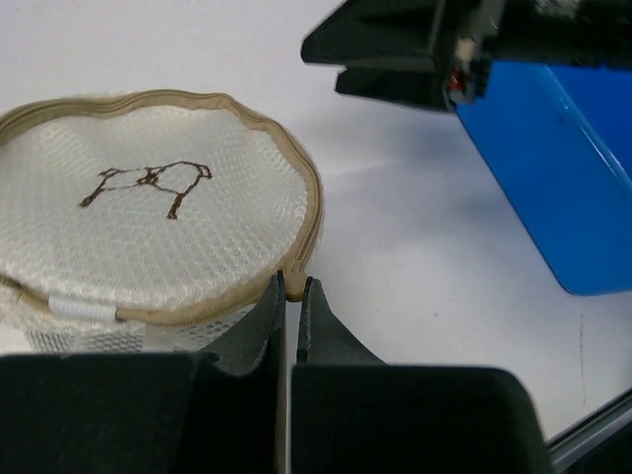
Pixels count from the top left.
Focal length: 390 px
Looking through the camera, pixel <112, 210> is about 6.7 in away.
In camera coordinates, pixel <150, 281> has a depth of 6.2 in.
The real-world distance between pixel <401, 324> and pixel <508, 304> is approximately 5.2 in.
